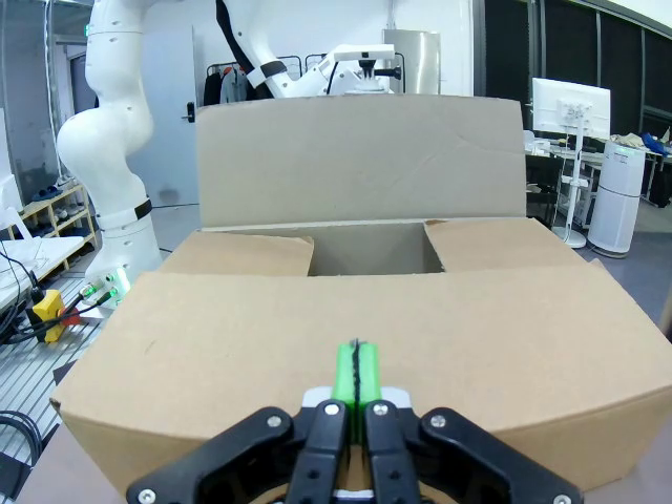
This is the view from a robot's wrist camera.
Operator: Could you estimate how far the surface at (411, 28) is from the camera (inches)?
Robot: 134.2 in
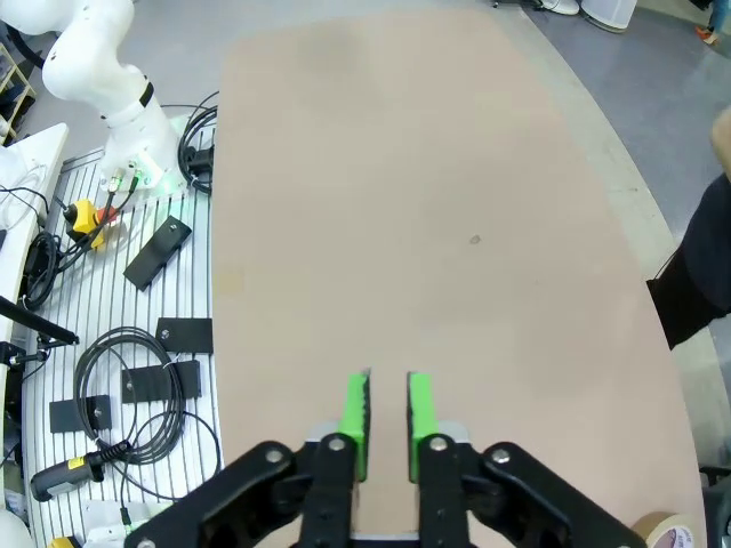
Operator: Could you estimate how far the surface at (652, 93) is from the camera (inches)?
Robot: 75.6 in
